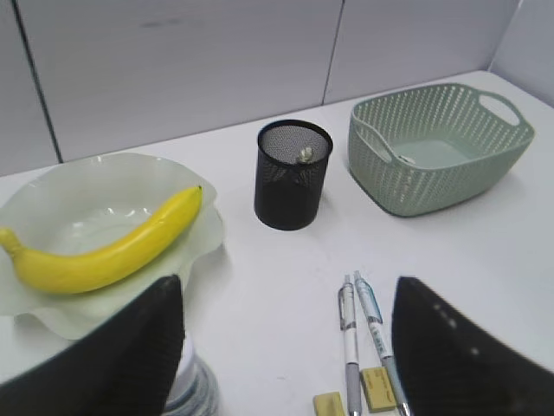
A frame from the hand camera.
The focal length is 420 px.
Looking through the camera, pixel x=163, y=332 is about 10.2 centimetres away.
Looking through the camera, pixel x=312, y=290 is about 42.8 centimetres away.
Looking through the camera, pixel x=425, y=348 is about 9.6 centimetres away.
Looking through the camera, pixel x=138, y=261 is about 40.7 centimetres away.
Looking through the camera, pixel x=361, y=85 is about 70.9 centimetres away.
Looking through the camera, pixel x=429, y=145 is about 61.9 centimetres away.
